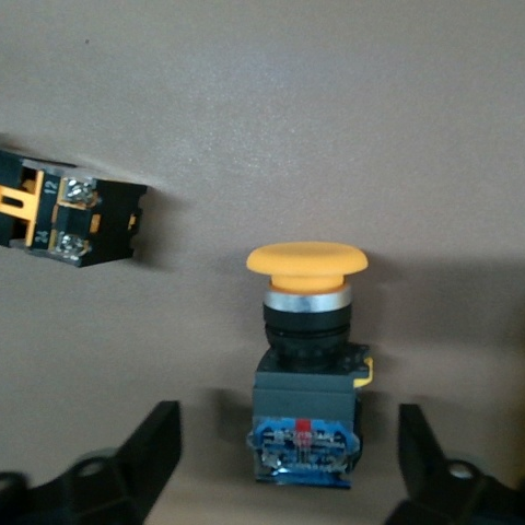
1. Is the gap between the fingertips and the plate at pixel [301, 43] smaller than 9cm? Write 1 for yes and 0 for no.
No plate in view.
2. Find a yellow-capped button and give the pixel.
[303, 361]
